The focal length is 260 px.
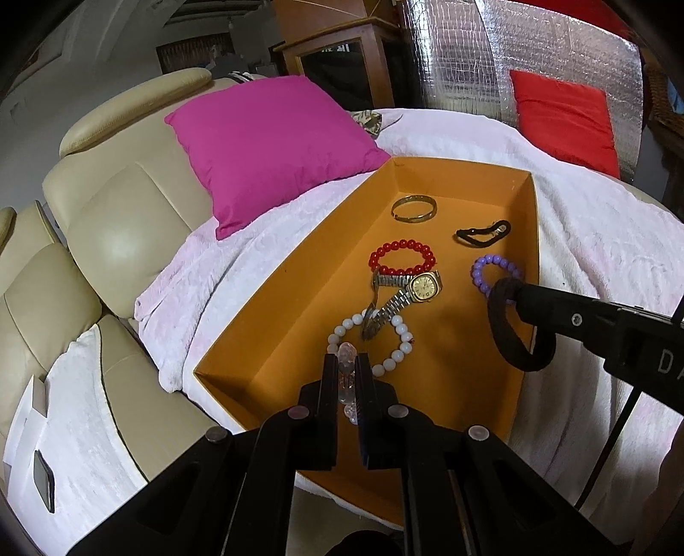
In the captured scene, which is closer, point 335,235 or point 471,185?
point 335,235

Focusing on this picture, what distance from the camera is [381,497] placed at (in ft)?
0.415

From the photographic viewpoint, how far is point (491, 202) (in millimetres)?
298

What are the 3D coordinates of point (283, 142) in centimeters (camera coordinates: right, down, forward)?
(-10.8, -27.5, 41.6)

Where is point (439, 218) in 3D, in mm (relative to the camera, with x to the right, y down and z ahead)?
(121, -92, 301)

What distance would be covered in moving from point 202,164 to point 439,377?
489mm

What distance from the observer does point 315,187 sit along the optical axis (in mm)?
460

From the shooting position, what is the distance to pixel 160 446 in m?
0.196

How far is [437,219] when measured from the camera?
0.987 ft

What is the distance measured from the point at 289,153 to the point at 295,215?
127mm

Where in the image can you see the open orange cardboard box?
(531, 240)

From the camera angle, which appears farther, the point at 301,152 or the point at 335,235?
the point at 301,152

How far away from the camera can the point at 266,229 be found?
39.5 centimetres

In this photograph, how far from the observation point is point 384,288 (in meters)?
0.244

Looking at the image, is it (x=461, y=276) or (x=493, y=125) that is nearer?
(x=461, y=276)

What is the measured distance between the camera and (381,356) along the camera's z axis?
194 mm

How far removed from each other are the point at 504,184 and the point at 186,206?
0.542 metres

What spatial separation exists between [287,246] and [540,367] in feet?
1.031

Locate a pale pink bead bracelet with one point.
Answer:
[347, 376]

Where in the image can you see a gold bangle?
(414, 208)
